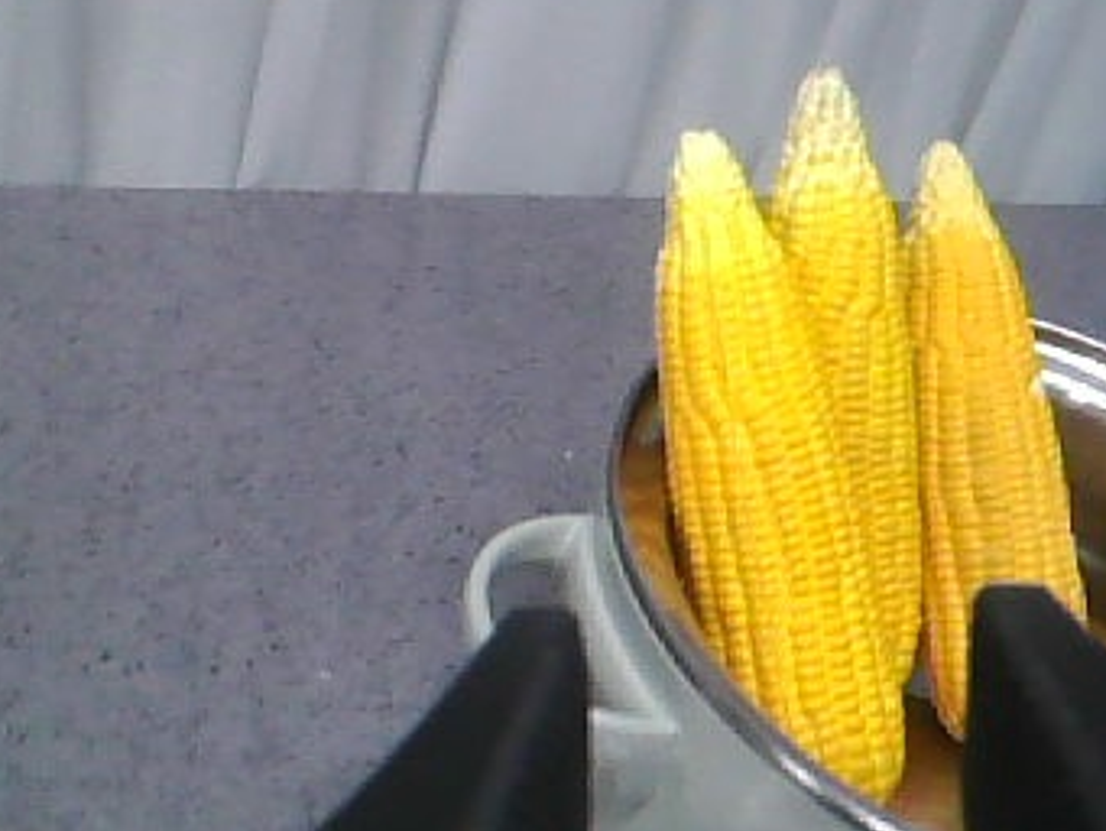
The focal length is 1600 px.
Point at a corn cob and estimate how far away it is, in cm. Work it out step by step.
Position in the image: (990, 469)
Edges: (923, 440), (1056, 435)
Apparent size = √((1056 - 923)² + (440 - 435)²) = 133 px
Real size ≈ 4.0 cm
Distance from the camera = focal length · real size / apparent size = 1600 · 4.0 / 133 = 48.1 cm
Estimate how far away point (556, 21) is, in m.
0.74
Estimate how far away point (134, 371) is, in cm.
60.4
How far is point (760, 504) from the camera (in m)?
0.41
